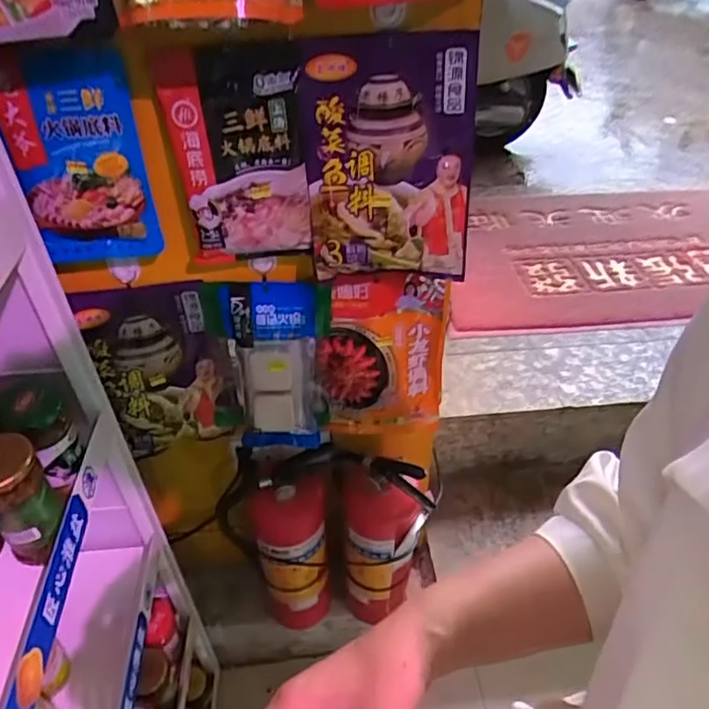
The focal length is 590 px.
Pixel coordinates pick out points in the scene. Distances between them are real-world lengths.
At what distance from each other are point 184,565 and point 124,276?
2.216ft

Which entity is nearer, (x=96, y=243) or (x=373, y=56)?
(x=373, y=56)

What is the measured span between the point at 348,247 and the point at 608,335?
3.036 ft

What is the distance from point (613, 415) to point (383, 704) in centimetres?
109.9

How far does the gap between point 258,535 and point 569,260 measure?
1119 millimetres

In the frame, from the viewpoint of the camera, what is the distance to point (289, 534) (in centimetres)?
92.6

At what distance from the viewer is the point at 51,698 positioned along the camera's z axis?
0.713m

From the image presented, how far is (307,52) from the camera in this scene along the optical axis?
0.615 meters

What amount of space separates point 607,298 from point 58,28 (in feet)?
4.362

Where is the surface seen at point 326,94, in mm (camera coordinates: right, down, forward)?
(-29, -273, 617)

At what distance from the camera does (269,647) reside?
1217 mm

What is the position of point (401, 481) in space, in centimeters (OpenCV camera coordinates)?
(6.9, 18.7, 86.4)

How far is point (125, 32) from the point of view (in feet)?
1.770

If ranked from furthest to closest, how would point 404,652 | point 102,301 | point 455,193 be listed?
point 102,301 > point 455,193 > point 404,652

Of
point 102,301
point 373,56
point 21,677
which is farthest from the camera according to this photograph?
point 102,301

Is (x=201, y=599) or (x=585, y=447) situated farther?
(x=585, y=447)

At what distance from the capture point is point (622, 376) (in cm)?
129.8

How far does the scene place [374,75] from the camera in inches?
23.89

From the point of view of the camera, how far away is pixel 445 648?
0.323 m

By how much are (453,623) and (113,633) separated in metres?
0.651

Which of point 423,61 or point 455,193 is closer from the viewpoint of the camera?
point 423,61

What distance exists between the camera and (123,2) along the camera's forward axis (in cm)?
51.0

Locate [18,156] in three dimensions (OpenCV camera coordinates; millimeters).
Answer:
(-370, -219, 648)
